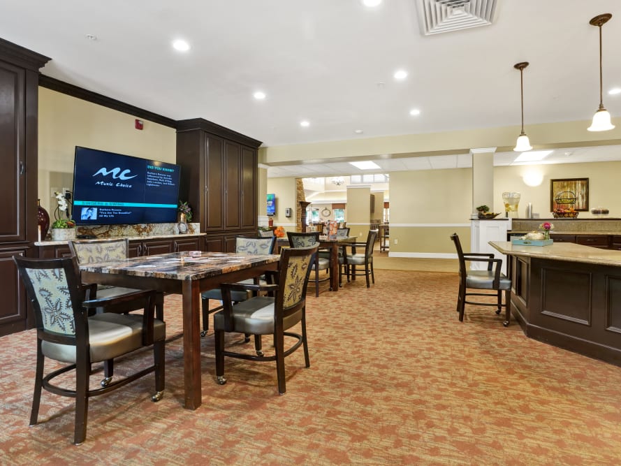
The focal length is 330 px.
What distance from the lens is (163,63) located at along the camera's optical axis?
3728 millimetres

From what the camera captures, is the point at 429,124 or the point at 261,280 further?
the point at 429,124

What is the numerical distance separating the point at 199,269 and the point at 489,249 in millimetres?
5580

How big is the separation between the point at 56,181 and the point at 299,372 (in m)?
3.90

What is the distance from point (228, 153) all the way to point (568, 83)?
540 centimetres

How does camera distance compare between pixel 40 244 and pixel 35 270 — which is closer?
pixel 35 270

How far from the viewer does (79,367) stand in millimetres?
1687

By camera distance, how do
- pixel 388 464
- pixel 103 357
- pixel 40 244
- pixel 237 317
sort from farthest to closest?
pixel 40 244
pixel 237 317
pixel 103 357
pixel 388 464

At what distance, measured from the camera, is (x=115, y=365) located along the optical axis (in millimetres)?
2615

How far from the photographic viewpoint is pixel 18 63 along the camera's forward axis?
3.47 meters

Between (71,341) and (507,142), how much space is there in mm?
6710

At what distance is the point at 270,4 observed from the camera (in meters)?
2.68

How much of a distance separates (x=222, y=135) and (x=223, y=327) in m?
4.91

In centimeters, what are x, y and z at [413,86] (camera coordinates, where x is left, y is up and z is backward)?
(-133, 187, -424)

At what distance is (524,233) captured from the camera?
5.91 meters

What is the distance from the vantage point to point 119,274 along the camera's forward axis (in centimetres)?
215

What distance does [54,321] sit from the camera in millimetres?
1738

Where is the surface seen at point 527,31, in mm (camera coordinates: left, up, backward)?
(-1965, 1817, -2962)

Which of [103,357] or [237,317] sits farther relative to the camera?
[237,317]

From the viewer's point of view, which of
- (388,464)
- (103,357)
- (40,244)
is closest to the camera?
(388,464)

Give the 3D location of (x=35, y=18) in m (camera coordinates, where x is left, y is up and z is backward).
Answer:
(2.35, 1.83, -2.94)

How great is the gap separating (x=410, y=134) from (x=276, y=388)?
18.5ft

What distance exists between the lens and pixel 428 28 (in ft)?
9.59
